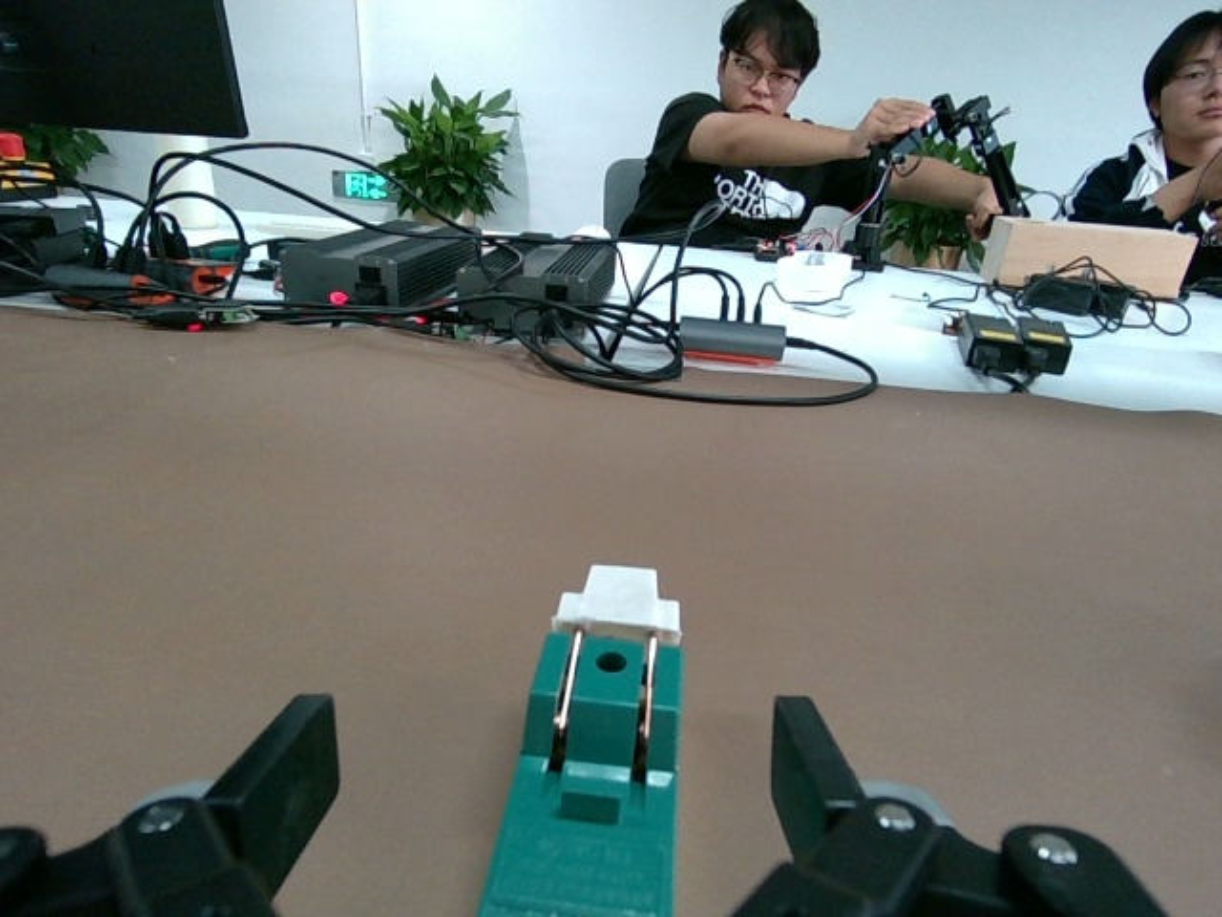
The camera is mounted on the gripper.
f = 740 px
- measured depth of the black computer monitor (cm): 71.7
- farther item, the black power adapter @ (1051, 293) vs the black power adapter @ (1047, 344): black power adapter @ (1051, 293)
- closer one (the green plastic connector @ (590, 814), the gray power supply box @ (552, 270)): green plastic connector
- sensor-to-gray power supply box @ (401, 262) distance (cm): 70.4
